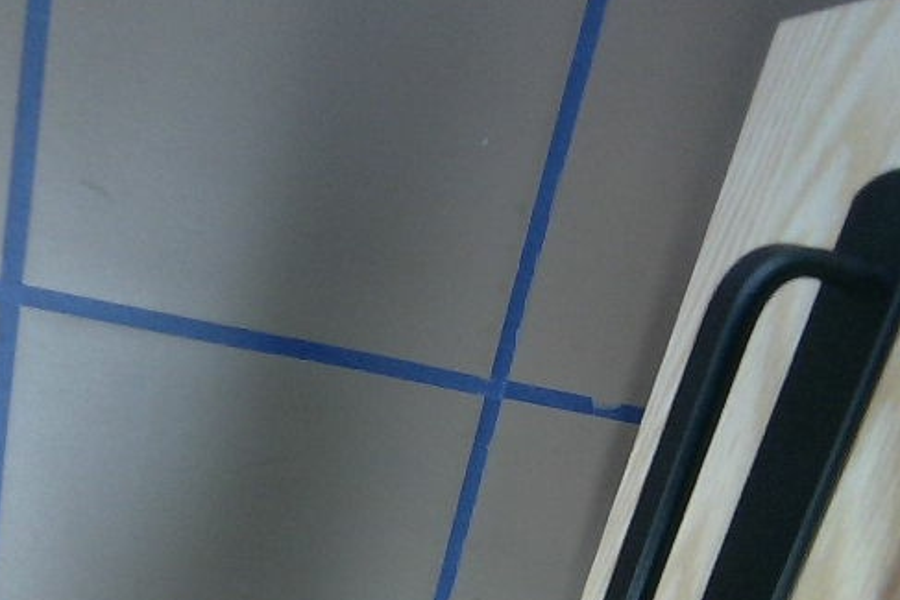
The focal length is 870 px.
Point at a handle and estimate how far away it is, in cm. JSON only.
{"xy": [869, 274], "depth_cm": 22.5}
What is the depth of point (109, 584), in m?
0.45
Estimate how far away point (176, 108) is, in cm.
38.9
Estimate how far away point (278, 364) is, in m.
0.43
